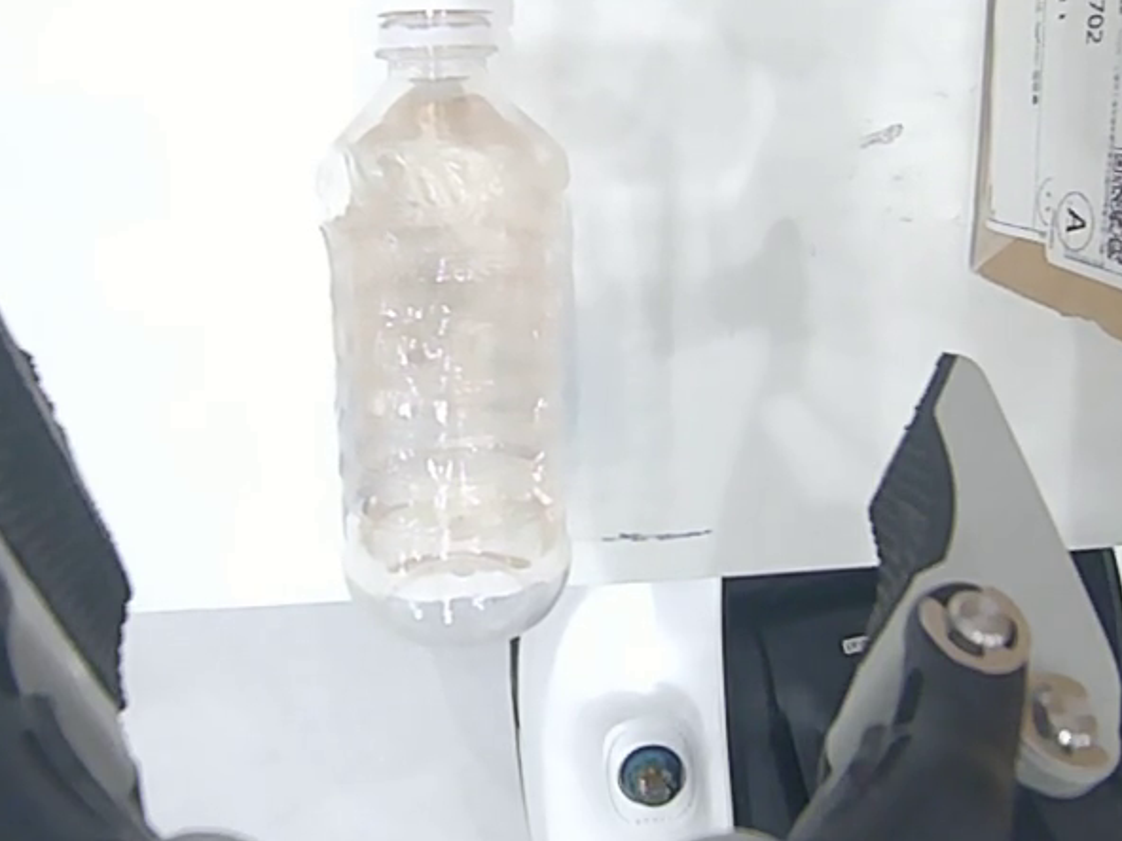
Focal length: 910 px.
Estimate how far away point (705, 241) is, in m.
0.28
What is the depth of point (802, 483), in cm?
30.6
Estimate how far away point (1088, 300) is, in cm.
22.5
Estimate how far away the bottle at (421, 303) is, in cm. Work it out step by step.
True span ≈ 6.5 cm
Opposite edges: (334, 305), (563, 300)
Apparent span = √((563 − 334)² + (305 − 300)²) = 229 px
Distance = focal length × true span / apparent span = 910 × 6.5 / 229 = 25.8 cm
